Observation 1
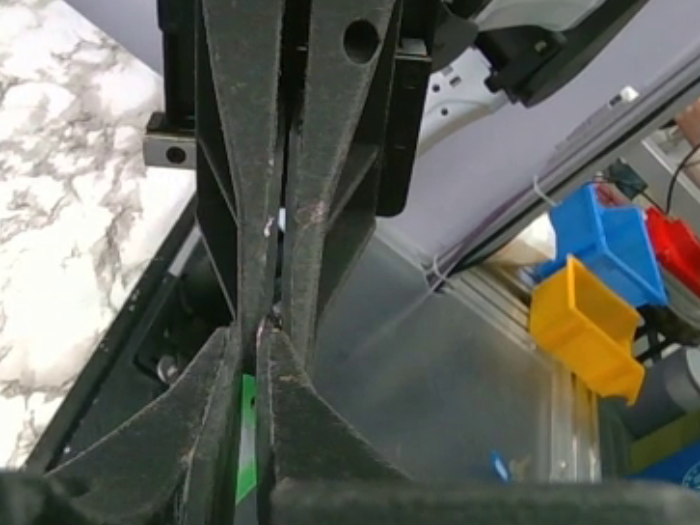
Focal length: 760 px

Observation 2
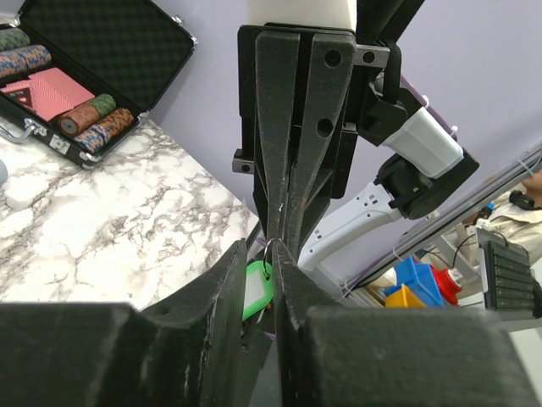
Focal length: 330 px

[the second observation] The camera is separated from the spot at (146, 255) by 22.3 in.
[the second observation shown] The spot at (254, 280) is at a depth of 6.0 in.
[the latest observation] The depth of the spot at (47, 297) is 16.6 in.
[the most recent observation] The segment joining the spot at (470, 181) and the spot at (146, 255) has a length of 27.5 in.
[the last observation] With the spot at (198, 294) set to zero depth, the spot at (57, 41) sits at 23.5 in.
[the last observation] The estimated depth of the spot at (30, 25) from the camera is 26.2 in.
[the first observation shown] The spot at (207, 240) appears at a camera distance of 7.9 in.
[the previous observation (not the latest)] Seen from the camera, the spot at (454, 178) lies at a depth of 35.5 in.
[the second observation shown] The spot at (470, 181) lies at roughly 29.2 in from the camera.
